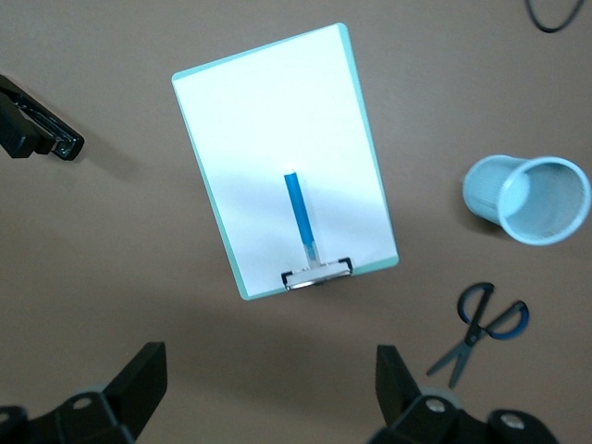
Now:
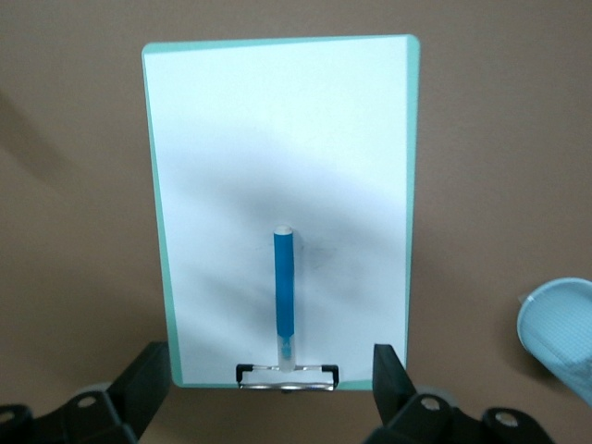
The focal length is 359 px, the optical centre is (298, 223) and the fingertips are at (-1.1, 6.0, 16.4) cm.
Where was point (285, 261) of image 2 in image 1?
[296, 192]
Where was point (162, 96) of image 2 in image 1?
[190, 105]
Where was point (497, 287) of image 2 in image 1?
[443, 175]
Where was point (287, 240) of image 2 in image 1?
[293, 177]
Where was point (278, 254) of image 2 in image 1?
[290, 188]
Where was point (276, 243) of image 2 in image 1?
[286, 181]
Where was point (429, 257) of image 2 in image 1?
[391, 165]
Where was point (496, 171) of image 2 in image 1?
[419, 96]
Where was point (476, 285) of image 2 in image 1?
[428, 177]
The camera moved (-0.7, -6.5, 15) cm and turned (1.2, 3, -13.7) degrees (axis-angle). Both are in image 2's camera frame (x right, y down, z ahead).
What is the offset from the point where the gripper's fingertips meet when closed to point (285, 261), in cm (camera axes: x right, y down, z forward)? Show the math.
Match in image 1: (296, 192)
Lens distortion: small
With the camera's turn undone = (296, 192) rotated by (-1.2, -3, 13.7) degrees = (284, 198)
Disparity in y = 198 - 261 = -63 px
Pixels from centre = 198 - 223 = -25 px
Depth = (focal length * move down - pixels from centre * move ahead) / disparity = (359 * (-6.5) - (-25) * 15) / (-63) = (-2333.5 - (-375)) / (-63) = -1958.5 / (-63) = 31.1 cm
Right of the camera = (x - centre x) * depth / focal length = (285 - 298) * 31.1 / 359 = -1.1 cm
Down from the camera = (y - centre y) * depth / focal length = (261 - 223) * 31.1 / 359 = 3.3 cm
Offset = (right, down, depth) - fingertips = (-1.1, 3.3, 31.1) - (-1.1, 6.0, 16.4) = (0.0, -2.7, 14.7) cm
Would closing now pinch that exact spot? no
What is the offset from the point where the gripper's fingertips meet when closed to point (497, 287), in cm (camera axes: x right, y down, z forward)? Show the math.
Match in image 1: (443, 175)
Lens distortion: small
With the camera's turn undone = (443, 175) rotated by (-1.2, -3, 13.7) degrees = (428, 216)
Disparity in y = 216 - 287 = -71 px
Pixels from centre = 216 - 223 = -7 px
Depth = (focal length * move down - pixels from centre * move ahead) / disparity = (359 * (-6.5) - (-7) * 15) / (-71) = (-2333.5 - (-105)) / (-71) = -2228.5 / (-71) = 31.4 cm
Right of the camera: about 17.6 cm
Down from the camera: about 5.6 cm
Offset = (right, down, depth) - fingertips = (17.6, 5.6, 31.4) - (-1.1, 6.0, 16.4) = (18.7, -0.4, 15.0) cm
Would closing now pinch that exact spot? no
